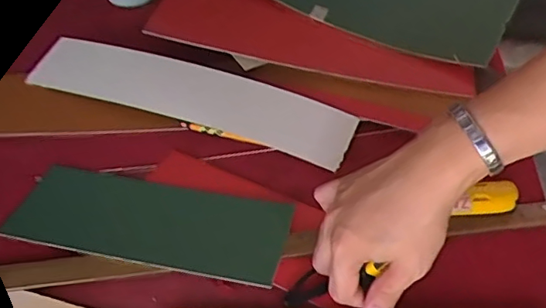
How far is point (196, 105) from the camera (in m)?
0.610
